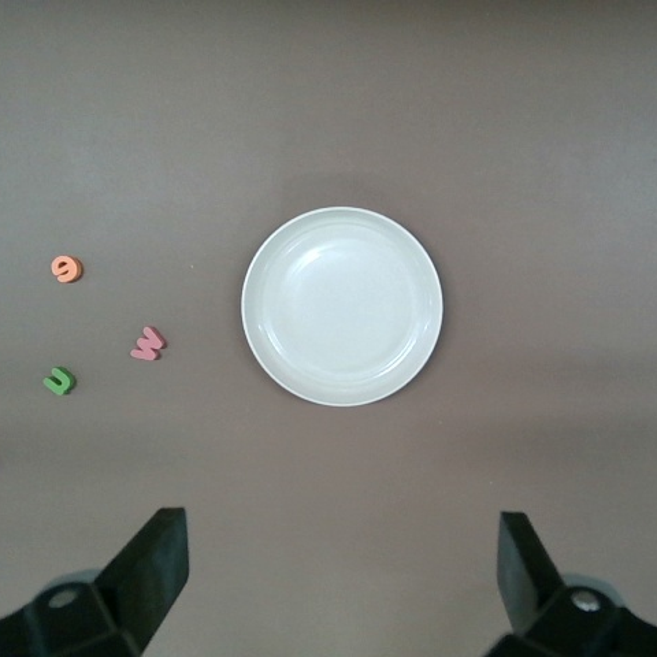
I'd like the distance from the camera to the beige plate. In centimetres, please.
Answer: 54.3 cm
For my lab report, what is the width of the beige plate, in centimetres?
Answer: 19.9 cm
